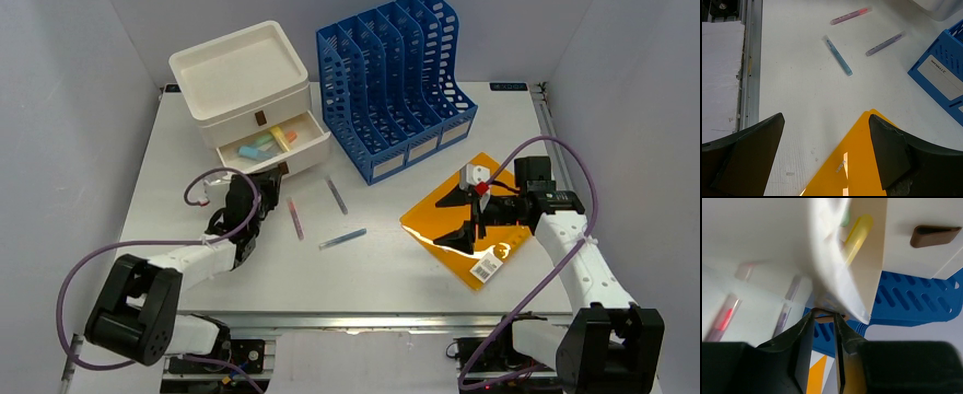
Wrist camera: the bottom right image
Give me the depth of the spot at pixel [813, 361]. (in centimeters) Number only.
51.3
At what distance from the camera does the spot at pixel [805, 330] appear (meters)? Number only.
0.105
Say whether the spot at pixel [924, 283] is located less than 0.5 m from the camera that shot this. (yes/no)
Yes
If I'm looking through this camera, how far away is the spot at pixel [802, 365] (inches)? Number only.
3.8
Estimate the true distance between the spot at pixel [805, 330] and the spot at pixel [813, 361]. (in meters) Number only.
0.448
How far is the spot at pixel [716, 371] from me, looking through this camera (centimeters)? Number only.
3.0
